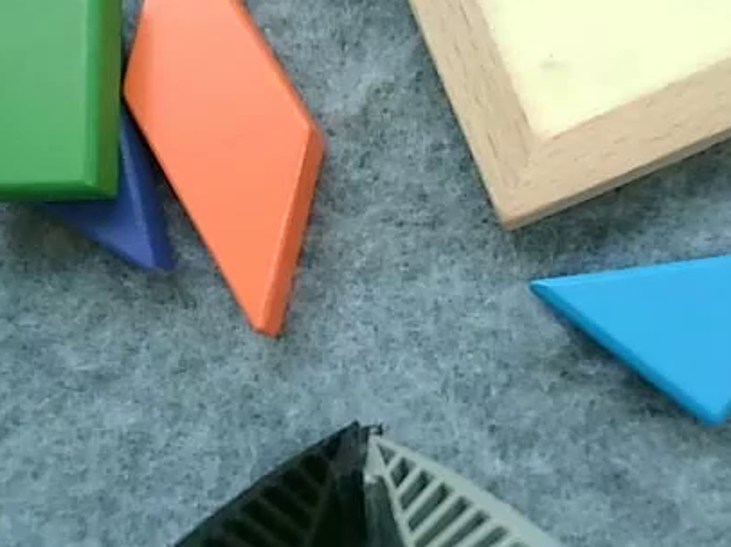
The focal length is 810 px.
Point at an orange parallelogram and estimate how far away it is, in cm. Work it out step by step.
Pixel: (220, 116)
Edges: (155, 158), (290, 81)
Size in the image = √((290 − 155)² + (158 − 81)²) = 155 px
Actual size ≈ 2.5 cm
Depth = focal length × actual size ÷ size in the image = 810 × 2.5 ÷ 155 = 13.1 cm
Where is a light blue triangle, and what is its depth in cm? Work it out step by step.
Pixel: (706, 322)
Edges: (697, 259), (719, 421)
Size in the image = √((719 − 697)² + (421 − 259)²) = 163 px
Actual size ≈ 2.3 cm
Depth = focal length × actual size ÷ size in the image = 810 × 2.3 ÷ 163 = 11.4 cm
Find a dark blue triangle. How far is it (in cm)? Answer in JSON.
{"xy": [130, 222], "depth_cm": 13.2}
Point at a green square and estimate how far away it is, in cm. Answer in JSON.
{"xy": [15, 89], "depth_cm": 12.7}
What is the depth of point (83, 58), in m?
0.126
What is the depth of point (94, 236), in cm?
13.5
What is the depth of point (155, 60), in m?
0.132
